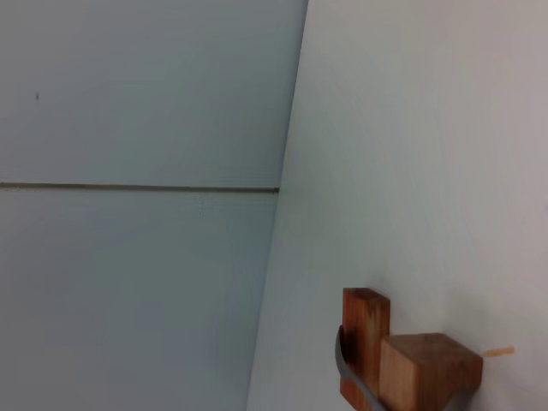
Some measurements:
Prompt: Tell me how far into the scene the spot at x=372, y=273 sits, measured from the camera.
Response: I'd estimate 30.8cm.

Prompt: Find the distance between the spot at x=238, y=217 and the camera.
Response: Close to 51.0cm.

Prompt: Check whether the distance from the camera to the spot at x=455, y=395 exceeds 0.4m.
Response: No

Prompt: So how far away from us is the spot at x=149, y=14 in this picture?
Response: Close to 43.1cm.

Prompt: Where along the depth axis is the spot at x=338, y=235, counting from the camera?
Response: The spot at x=338, y=235 sits about 36.2cm away.

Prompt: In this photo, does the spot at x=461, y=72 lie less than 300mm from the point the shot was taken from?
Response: Yes

